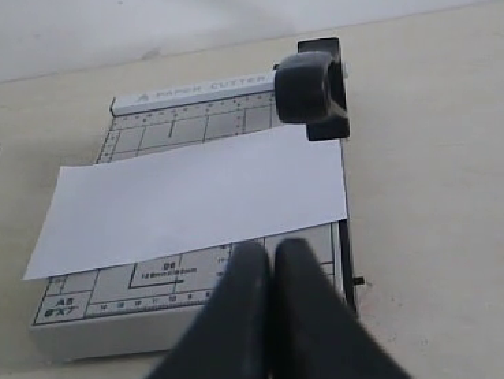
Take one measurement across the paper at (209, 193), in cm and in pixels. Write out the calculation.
Real size: about 20.5 cm
Edges: (44, 225), (342, 169)
Apparent size = sqrt((342 - 44)^2 + (225 - 169)^2) = 303 px
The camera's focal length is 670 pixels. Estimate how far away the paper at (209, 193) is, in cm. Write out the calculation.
Depth = focal length * real size / apparent size = 670 * 20.5 / 303 = 45.3 cm
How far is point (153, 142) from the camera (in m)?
0.51
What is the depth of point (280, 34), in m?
0.69
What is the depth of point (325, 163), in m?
0.45
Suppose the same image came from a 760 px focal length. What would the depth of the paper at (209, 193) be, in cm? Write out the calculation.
Depth = focal length * real size / apparent size = 760 * 20.5 / 303 = 51.4 cm
